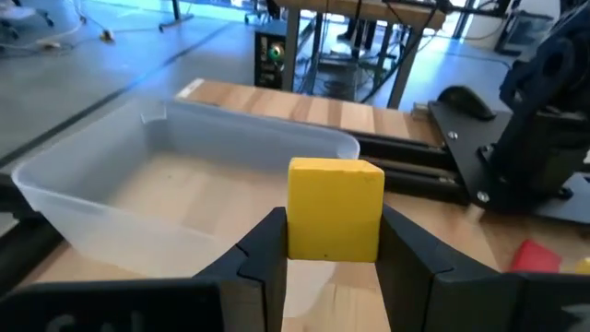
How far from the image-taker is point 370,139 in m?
0.308

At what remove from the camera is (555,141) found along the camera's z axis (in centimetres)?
23.5

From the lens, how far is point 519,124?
0.820ft

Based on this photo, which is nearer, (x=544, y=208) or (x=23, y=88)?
(x=544, y=208)

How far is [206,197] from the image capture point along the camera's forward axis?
9.76 inches

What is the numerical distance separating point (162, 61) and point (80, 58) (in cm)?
69.4

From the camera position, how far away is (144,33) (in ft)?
10.613

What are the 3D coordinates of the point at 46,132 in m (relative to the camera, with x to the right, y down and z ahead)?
(-1.451, -0.212, 1.706)

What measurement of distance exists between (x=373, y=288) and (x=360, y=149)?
14.6 centimetres

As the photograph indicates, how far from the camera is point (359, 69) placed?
2.822 m

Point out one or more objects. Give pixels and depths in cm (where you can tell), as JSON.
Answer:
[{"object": "yellow cube", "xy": [336, 211], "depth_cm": 9.1}, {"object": "clear tray", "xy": [184, 188]}]

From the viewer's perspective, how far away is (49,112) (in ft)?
6.156

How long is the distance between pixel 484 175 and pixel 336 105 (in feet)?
0.672

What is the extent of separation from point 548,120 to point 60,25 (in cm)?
418.6

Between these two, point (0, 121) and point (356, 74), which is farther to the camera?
point (356, 74)

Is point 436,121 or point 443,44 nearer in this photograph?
point 436,121

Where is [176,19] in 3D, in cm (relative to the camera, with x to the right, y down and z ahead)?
(-149.8, -183.9, 365.5)

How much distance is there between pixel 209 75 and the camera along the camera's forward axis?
246.7cm
